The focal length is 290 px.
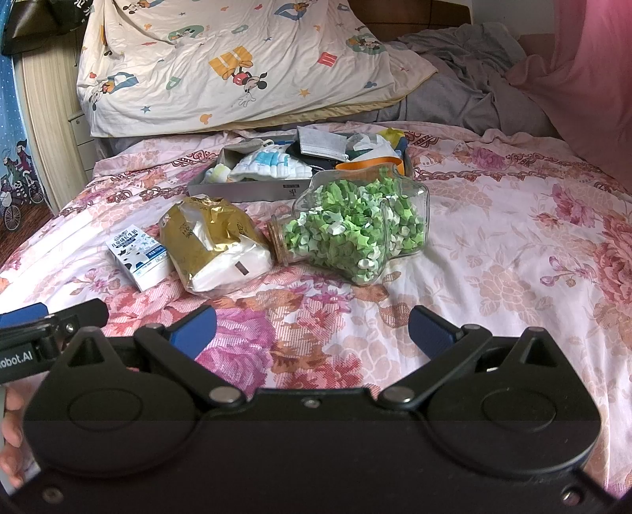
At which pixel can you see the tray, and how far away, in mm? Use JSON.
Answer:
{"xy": [252, 189], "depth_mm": 461}

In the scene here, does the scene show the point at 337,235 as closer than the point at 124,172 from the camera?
Yes

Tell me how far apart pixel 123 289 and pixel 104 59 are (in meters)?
1.01

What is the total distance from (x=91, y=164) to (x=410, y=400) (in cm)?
146.8

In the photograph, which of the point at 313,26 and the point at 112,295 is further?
the point at 313,26

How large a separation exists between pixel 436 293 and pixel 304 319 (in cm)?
12.9

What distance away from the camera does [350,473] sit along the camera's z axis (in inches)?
1.53

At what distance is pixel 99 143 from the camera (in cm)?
75.9

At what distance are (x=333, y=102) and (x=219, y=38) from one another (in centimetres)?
52.1

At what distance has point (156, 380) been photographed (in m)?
0.06

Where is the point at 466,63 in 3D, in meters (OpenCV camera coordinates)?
(0.541, -0.686, 0.845)

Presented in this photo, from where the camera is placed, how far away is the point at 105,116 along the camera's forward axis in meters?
0.69

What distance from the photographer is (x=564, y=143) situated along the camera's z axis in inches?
23.31

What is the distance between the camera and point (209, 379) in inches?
2.49

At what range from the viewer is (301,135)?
0.48 metres

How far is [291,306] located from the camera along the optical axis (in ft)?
0.94

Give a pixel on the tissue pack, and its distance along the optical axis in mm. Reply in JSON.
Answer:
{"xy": [215, 244], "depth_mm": 288}

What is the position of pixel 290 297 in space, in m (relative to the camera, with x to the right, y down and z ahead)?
(-0.027, 0.044, 0.296)
